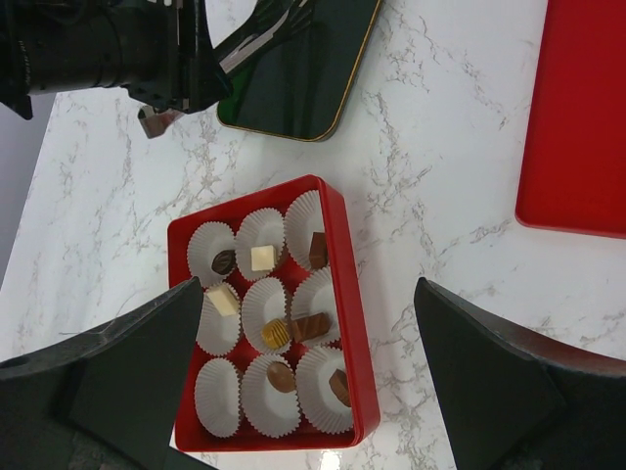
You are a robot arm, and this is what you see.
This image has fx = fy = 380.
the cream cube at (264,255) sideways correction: Left by 4.9 cm
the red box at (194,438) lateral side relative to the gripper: Left
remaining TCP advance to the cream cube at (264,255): 18.4 cm
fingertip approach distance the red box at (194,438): 1.7 cm
